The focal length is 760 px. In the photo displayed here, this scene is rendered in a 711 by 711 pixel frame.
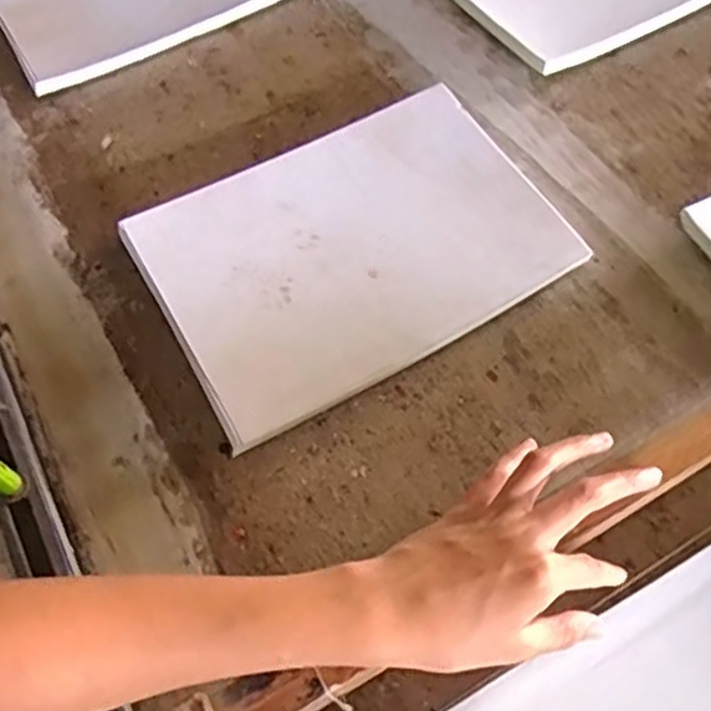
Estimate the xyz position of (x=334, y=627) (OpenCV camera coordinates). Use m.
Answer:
(-0.009, 0.119, 0.339)

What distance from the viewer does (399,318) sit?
1.629ft

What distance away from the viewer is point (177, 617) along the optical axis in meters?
0.328

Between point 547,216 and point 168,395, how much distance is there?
11.17 inches

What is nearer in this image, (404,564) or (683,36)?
(404,564)

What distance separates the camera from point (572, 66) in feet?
2.021

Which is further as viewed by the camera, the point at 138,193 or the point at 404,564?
the point at 138,193

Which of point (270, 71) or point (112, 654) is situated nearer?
point (112, 654)

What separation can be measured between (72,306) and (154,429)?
0.371 feet

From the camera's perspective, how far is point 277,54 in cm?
64.3

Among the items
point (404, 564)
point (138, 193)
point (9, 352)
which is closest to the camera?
point (404, 564)

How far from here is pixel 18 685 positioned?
0.301 meters

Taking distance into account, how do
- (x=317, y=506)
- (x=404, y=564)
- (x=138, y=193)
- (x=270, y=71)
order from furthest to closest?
(x=270, y=71) > (x=138, y=193) > (x=317, y=506) > (x=404, y=564)

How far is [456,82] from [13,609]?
0.505 metres

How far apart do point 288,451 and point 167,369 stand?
100 millimetres

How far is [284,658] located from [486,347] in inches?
9.76

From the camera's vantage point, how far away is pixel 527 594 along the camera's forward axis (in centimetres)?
35.2

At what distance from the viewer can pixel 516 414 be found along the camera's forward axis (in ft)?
1.585

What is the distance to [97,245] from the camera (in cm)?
54.6

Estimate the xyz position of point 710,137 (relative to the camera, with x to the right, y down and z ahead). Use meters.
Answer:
(0.280, -0.172, 0.591)

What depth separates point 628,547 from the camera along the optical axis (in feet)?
1.448

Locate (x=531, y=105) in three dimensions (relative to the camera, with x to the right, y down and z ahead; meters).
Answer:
(0.144, -0.205, 0.613)
